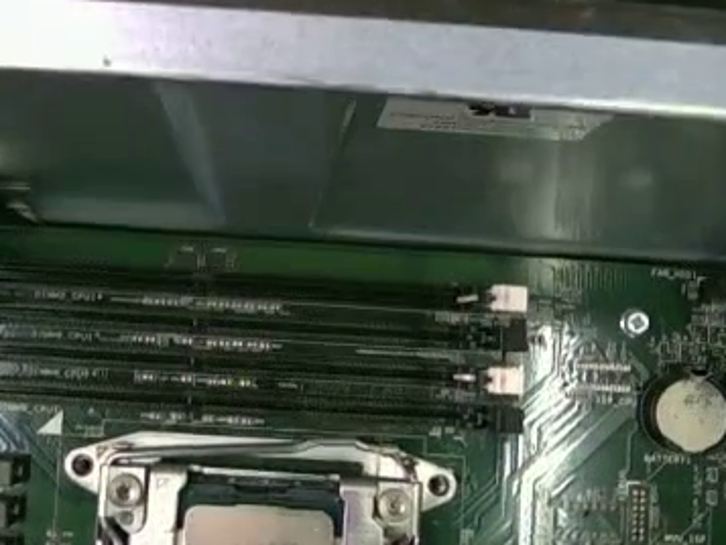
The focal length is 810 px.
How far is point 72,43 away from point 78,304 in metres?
0.151

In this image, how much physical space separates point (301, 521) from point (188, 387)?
45 mm

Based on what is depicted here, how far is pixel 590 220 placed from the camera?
0.594 feet

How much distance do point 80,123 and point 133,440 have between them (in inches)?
4.13

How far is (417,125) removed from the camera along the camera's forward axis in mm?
119

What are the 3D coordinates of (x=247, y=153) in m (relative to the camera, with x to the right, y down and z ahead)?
(-0.020, -0.020, 0.138)

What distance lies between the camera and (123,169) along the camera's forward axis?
15.5 cm

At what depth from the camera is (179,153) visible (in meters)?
0.141

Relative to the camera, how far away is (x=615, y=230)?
18.9 centimetres

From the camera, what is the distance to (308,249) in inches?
8.26

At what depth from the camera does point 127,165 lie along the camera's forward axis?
0.152 m

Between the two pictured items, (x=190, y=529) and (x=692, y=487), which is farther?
(x=692, y=487)

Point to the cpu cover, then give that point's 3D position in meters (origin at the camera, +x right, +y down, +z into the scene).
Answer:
(112,517), at (-0.064, 0.063, 0.201)

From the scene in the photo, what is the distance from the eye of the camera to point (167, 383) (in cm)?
20.8

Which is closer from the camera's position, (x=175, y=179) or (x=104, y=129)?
(x=104, y=129)

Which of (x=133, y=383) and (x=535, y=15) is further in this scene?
(x=133, y=383)

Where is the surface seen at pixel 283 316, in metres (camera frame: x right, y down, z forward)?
(-0.021, 0.012, 0.213)
